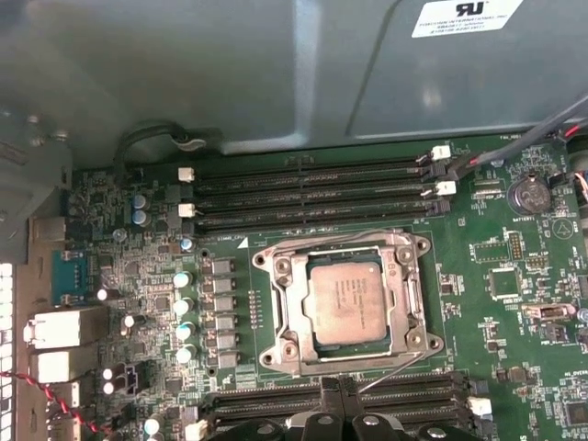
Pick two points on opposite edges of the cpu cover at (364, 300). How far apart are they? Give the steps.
Actual size ≈ 8.4 cm
Endpoints: (271, 310), (421, 295)
Apparent size = √((421 - 271)² + (310 - 295)²) = 151 px
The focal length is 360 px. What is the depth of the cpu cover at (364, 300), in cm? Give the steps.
Distance from the camera = focal length · actual size / apparent size = 360 · 8.4 / 151 = 20.0 cm
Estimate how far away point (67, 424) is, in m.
0.18
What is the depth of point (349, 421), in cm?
10.3
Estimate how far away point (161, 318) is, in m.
0.21
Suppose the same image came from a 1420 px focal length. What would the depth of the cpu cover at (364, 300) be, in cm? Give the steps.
Distance from the camera = focal length · actual size / apparent size = 1420 · 8.4 / 151 = 79.0 cm
